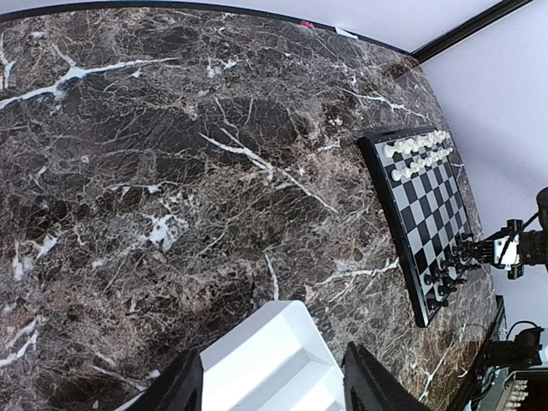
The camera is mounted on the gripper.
Q1. How far from the tips of my gripper is the board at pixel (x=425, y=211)?
A1. approx. 399 millimeters

